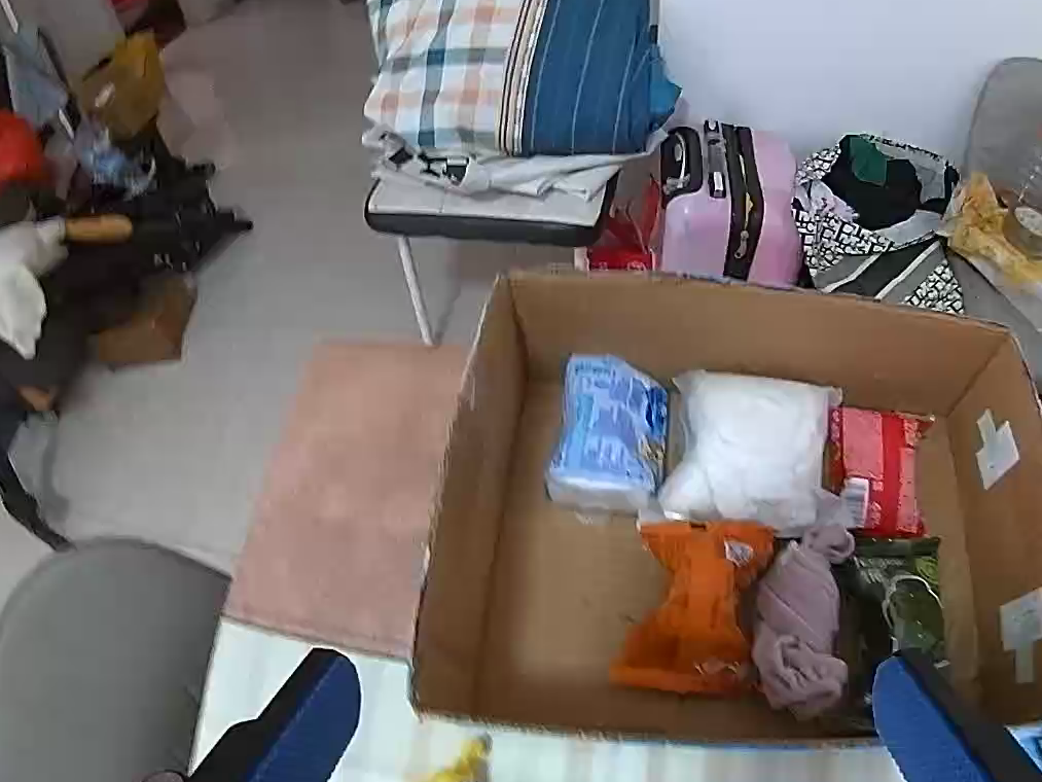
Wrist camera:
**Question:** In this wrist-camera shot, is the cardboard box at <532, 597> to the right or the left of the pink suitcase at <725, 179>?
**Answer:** left

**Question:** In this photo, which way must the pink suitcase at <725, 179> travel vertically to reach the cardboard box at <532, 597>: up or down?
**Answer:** down

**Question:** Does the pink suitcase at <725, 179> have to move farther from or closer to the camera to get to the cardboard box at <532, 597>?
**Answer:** closer

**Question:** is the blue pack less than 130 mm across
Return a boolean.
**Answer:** true

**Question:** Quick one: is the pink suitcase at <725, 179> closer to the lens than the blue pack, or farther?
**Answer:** farther

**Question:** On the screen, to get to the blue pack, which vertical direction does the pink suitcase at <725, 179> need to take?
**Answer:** down

